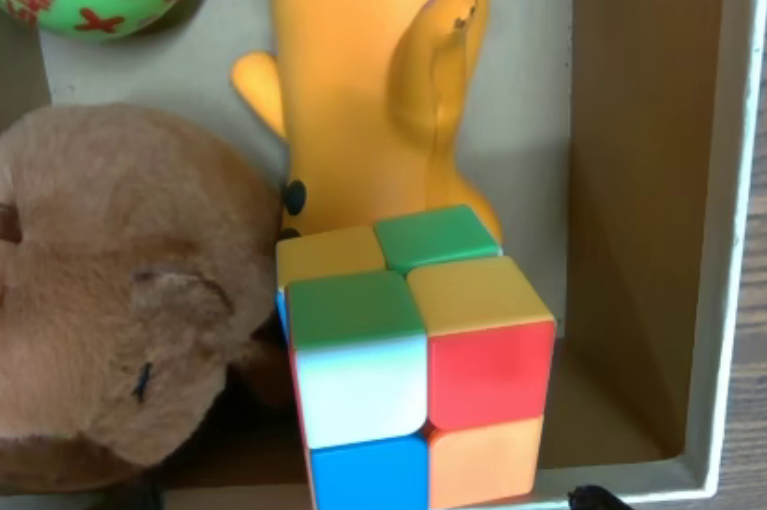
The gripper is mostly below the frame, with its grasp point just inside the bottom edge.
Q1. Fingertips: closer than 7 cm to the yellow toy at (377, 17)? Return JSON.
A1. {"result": false}

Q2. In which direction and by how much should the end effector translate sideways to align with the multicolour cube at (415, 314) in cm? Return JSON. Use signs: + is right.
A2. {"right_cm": 0.9}

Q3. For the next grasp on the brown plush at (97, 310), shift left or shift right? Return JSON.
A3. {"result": "left"}

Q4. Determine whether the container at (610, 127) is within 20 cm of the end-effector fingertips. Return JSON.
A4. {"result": true}

